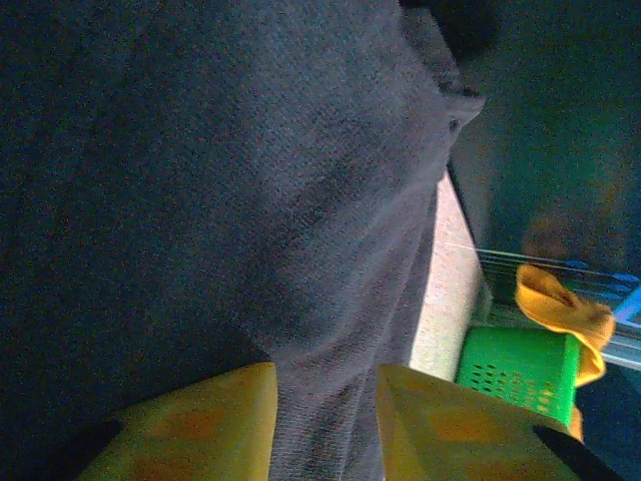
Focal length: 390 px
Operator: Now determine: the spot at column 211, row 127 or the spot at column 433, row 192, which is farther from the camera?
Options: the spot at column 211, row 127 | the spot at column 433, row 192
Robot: the spot at column 433, row 192
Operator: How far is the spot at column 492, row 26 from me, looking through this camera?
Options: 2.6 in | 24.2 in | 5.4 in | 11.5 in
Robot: 5.4 in
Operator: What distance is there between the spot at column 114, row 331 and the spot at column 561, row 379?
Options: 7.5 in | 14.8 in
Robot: 14.8 in
